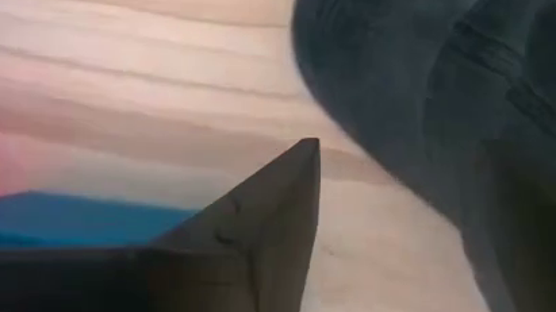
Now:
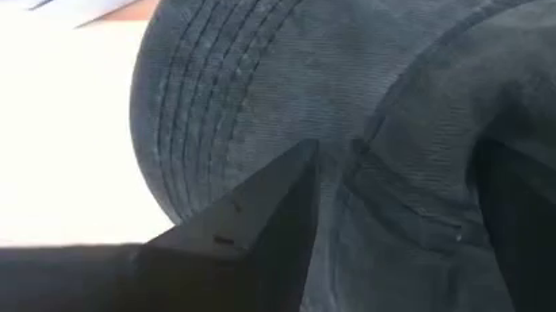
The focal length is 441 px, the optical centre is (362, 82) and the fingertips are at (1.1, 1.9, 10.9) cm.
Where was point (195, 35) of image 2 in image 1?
out of view
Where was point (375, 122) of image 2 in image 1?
[472, 13]
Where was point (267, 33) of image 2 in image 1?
out of view
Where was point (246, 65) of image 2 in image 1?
out of view
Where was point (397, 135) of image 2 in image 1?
[486, 21]
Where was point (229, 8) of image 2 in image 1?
out of view
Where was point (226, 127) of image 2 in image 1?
[374, 6]
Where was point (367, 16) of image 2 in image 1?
out of view
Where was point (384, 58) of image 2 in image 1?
out of view
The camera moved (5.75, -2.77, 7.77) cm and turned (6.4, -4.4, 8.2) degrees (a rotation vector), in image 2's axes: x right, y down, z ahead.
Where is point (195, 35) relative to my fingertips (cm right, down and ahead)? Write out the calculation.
Match in image 1: out of view, so can't triangulate
Depth ≈ 13.3 cm
Right of the camera = (x - centre x) × depth / focal length = (195 - 362) × 13.3 / 441 = -5.0 cm
Down from the camera = (y - centre y) × depth / focal length = (35 - 82) × 13.3 / 441 = -1.4 cm
From the fingertips = (right, down, depth) - fingertips = (-5.0, -1.4, 13.3) - (1.1, 1.9, 10.9) = (-6.1, -3.3, 2.4) cm
Between the fingers? no
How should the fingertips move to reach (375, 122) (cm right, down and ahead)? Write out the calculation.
Match in image 1: (472, 13)
Lens distortion: small
Corrected for the turn = (472, 13) rotated by (-6.4, 4.4, -8.2) degrees = (499, 44)
Parallax in x = 499 - 375 = 124 px
Pixels from centre = 499 - 362 = 137 px
Depth = (focal length × move right - pixels from centre × move ahead) / parallax = (441 × 5.75 - 137 × 7.77) / 124 = (2535.75 - 1064.49) / 124 = 1471.26 / 124 = 11.9 cm
Right of the camera = (x - centre x) × depth / focal length = (375 - 362) × 11.9 / 441 = 0.4 cm
Down from the camera = (y - centre y) × depth / focal length = (122 - 82) × 11.9 / 441 = 1.1 cm
From the fingertips = (right, down, depth) - fingertips = (0.4, 1.1, 11.9) - (1.1, 1.9, 10.9) = (-0.7, -0.8, 1.0) cm
Between the fingers? maybe
